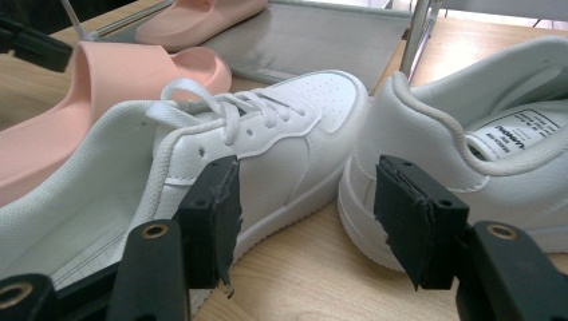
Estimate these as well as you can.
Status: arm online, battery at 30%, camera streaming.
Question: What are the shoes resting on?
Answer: A light wood-look surface

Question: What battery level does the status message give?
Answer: The battery level is 30%.

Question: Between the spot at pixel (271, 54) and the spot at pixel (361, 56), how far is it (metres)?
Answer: 0.116

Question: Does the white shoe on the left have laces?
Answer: Yes, the white shoe on the left has laces.

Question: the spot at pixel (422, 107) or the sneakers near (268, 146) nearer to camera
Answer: spot at pixel (422, 107)

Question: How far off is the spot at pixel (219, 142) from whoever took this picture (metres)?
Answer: 0.126

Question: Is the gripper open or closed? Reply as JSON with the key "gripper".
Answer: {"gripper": "open"}

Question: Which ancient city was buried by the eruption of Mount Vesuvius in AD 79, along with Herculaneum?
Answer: Pompeii

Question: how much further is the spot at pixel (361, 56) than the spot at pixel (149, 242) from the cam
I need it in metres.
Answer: 0.302

